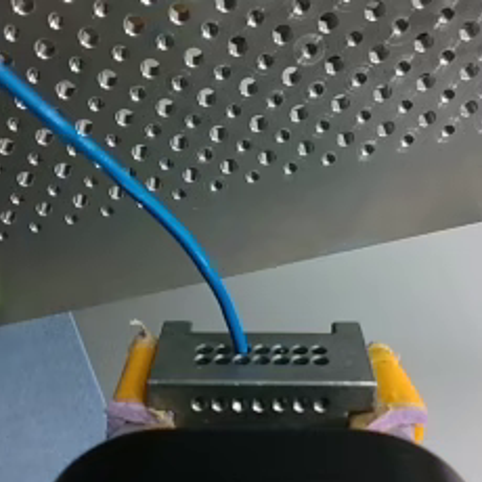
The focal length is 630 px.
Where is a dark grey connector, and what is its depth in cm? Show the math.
Location: (258, 397)
Opposite edges: (149, 374), (374, 374)
Size in the image = 374 - 149 = 225 px
Physical size ≈ 4.0 cm
Distance from the camera = focal length * physical size / size in the image = 630 * 4.0 / 225 = 11.2 cm
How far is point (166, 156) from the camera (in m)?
0.31
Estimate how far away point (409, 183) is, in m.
0.34
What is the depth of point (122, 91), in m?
0.29
